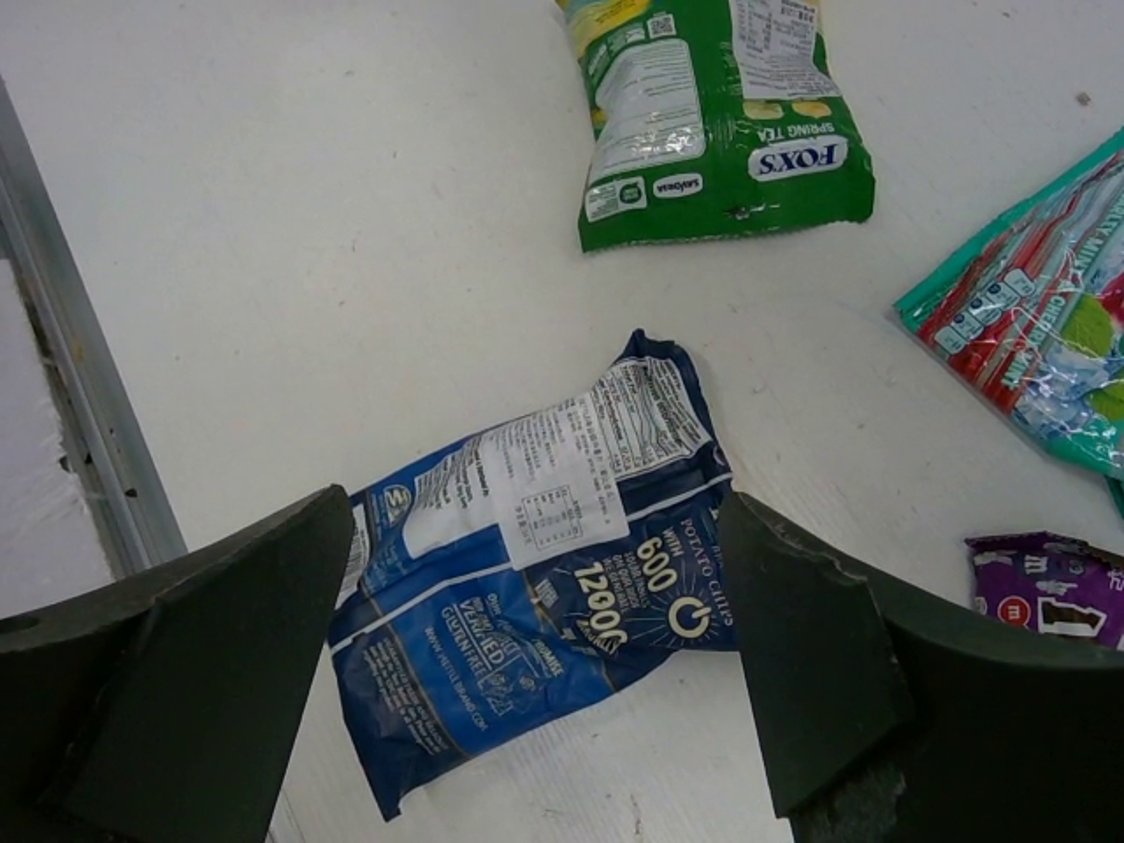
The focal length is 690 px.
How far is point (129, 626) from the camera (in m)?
0.076
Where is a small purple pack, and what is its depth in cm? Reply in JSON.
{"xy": [1047, 583], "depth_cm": 24.9}
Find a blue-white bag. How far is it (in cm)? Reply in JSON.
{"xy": [545, 557], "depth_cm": 28.0}
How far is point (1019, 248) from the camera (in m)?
0.279
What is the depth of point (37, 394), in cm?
39.7
